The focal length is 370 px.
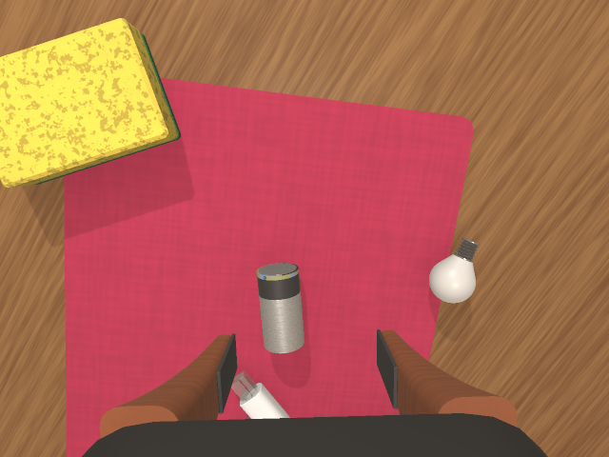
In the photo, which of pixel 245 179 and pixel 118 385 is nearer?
pixel 245 179

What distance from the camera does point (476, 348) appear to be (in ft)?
0.855

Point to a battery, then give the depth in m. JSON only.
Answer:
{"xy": [281, 307], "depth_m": 0.218}

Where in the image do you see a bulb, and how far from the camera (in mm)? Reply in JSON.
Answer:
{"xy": [455, 274], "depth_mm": 221}

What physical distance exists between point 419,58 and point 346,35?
0.149ft

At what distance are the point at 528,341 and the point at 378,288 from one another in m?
0.117

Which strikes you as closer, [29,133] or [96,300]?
[29,133]

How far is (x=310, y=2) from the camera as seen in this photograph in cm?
21.2

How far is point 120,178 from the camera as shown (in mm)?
225

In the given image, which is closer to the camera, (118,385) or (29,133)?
(29,133)

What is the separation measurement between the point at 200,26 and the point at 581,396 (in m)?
0.362

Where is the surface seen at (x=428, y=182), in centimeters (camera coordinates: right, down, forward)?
(7.9, -2.9, 23.4)

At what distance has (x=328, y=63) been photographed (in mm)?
219

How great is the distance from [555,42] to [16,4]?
0.313 metres

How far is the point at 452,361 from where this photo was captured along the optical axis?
0.858 feet

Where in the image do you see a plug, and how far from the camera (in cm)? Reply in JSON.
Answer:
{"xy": [256, 399], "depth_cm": 24.2}

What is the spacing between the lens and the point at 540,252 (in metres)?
0.248

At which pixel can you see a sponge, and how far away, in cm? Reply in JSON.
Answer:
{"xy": [80, 104], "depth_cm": 19.1}

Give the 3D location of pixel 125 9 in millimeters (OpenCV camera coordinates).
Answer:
(-102, -124, 209)

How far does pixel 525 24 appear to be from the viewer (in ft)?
0.721

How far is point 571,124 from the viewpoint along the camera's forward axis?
0.232 meters
